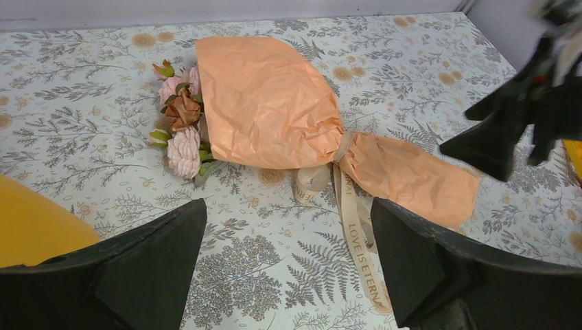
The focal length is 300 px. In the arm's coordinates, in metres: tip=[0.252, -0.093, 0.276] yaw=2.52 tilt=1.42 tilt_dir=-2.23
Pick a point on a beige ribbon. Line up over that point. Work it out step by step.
Beige ribbon: at (311, 179)
Spot straight below the gripper: (247, 289)
Gap right in the picture ≈ 0.089 m
Gap up in the picture ≈ 0.168 m
Picture right, in the arm's axes = (cos(yaw), sin(yaw)) = (cos(2.52), sin(2.52)) = (-0.813, 0.582)
Picture up, in the arm's axes = (-sin(yaw), cos(yaw)) = (-0.582, -0.813)
Move = gap right × picture right + gap up × picture up = 0.089 × (-0.813, 0.582) + 0.168 × (-0.582, -0.813) = (-0.170, -0.085) m
Target = tip + move = (0.252, -0.093) + (-0.170, -0.085) = (0.082, -0.178) m
Length of the move = √((-0.170)² + (-0.085)²) = 0.190 m
Lined up before the move (within 0.02 m)? 0.190 ≥ 0.02, so no
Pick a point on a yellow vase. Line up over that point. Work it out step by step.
Yellow vase: at (43, 233)
Spot straight below the gripper: (247, 289)
Gap right in the picture ≈ -0.181 m
Gap up in the picture ≈ 0.019 m
Picture right, in the arm's axes = (cos(yaw), sin(yaw)) = (cos(2.52), sin(2.52)) = (-0.813, 0.582)
Picture up, in the arm's axes = (-sin(yaw), cos(yaw)) = (-0.582, -0.813)
Move = gap right × picture right + gap up × picture up = -0.181 × (-0.813, 0.582) + 0.019 × (-0.582, -0.813) = (0.136, -0.121) m
Target = tip + move = (0.252, -0.093) + (0.136, -0.121) = (0.388, -0.214) m
Length of the move = √(0.136² + (-0.121)²) = 0.182 m
Lined up before the move (within 0.02 m)? 0.182 ≥ 0.02, so no
